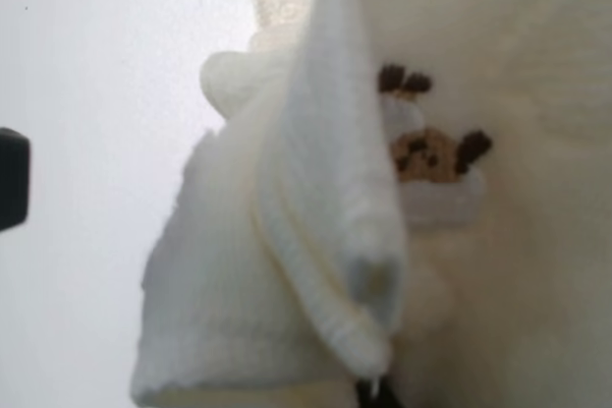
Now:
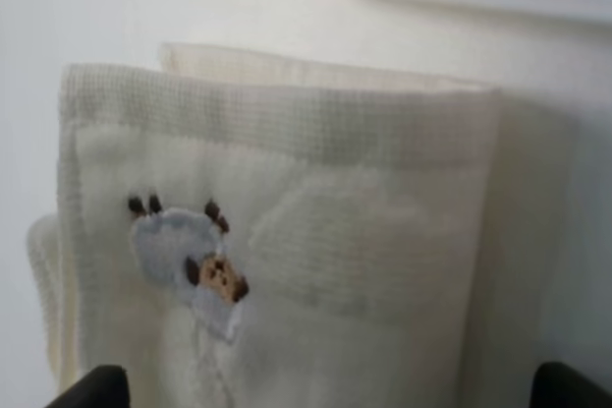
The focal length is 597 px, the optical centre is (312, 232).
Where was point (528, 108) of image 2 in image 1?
out of view
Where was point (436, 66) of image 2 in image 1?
out of view
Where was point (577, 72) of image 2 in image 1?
out of view
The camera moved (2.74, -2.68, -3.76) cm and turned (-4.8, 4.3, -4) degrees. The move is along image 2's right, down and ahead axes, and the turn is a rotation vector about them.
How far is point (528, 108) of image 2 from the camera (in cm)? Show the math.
Same point in image 1: out of view, so can't triangulate
Depth ≈ 11.7 cm
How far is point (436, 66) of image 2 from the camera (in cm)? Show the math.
Same point in image 1: out of view, so can't triangulate
Depth ≈ 12.8 cm
